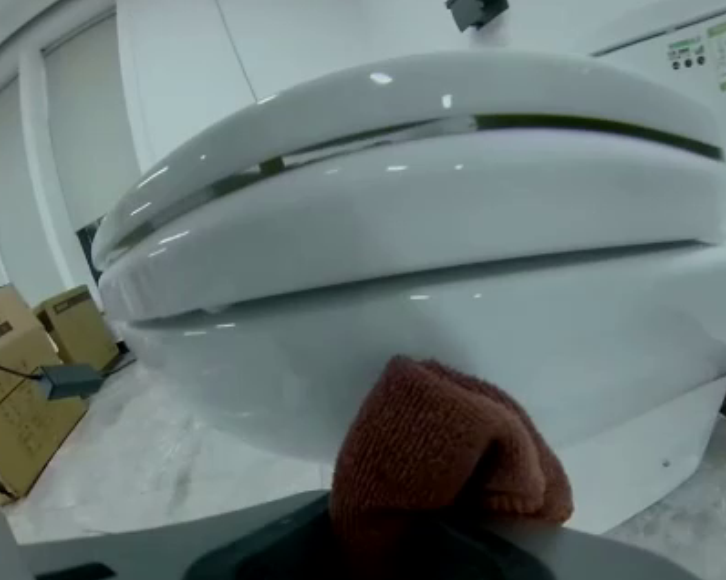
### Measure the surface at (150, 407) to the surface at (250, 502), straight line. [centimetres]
About 72.5 cm apart.

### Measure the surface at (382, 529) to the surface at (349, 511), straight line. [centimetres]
About 1.2 cm apart.

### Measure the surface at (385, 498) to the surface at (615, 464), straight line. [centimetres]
About 43.9 cm apart.

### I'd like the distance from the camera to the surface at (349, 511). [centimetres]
It's about 6.6 cm away.

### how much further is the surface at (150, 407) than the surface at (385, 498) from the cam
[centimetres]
It's 75.7 cm farther away.

